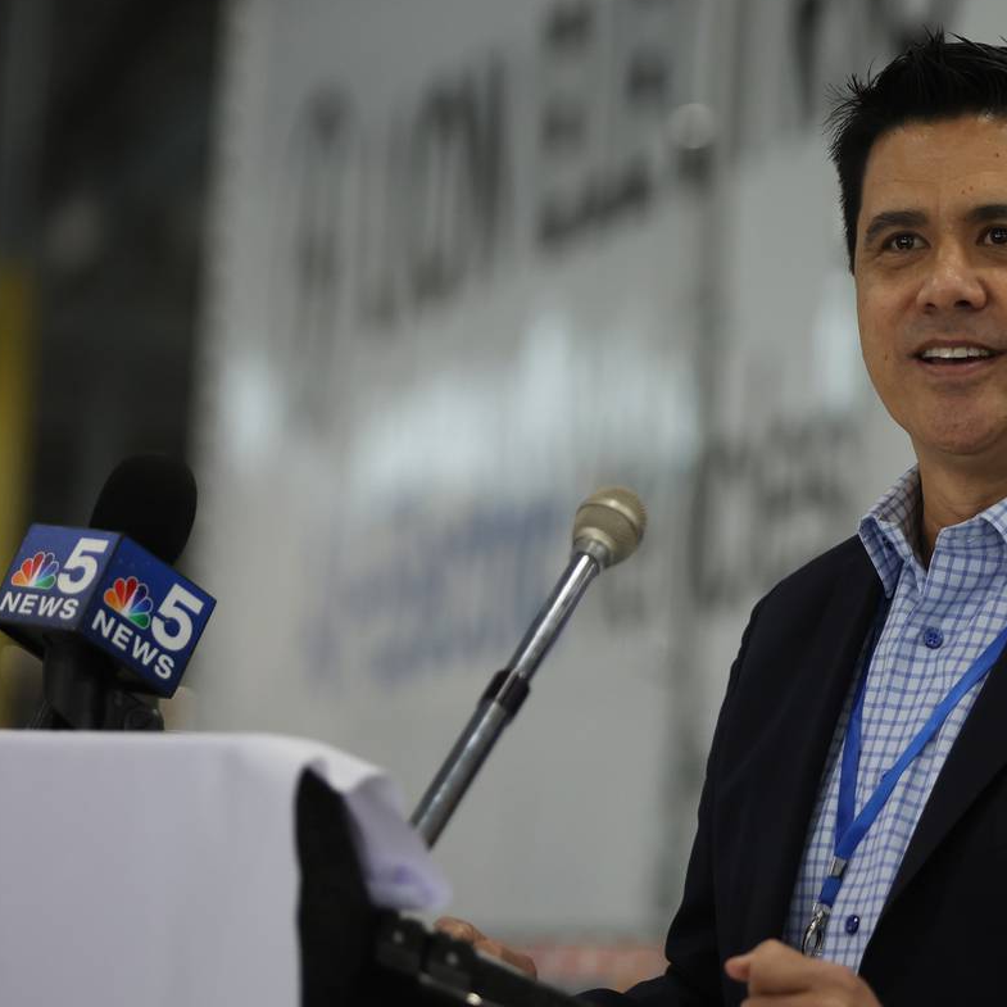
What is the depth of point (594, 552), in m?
6.482
